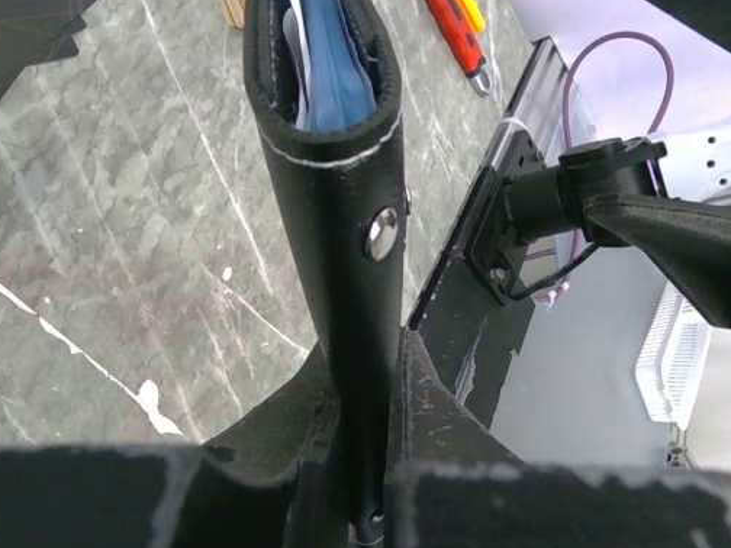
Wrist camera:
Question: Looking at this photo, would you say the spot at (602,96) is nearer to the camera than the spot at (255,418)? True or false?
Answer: False

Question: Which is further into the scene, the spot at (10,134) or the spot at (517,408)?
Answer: The spot at (517,408)

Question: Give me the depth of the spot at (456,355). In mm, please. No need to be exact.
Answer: 499 mm

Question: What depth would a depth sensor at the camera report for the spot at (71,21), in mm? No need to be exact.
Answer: 314 mm

